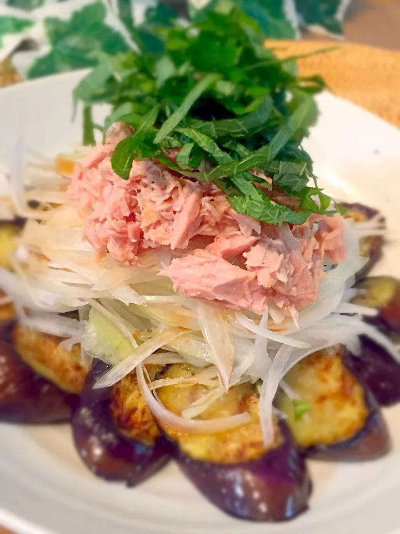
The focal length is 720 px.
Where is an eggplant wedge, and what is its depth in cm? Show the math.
Location: (237, 455)
Edges: (157, 375), (297, 514)
Size in the image = √((297 − 157)² + (514 − 375)²) = 197 px
True size ≈ 5.0 cm
Distance = focal length × true size ÷ size in the image = 720 × 5.0 ÷ 197 = 18.3 cm
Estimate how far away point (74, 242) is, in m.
0.22
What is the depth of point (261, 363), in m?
0.20
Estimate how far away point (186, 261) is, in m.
0.19
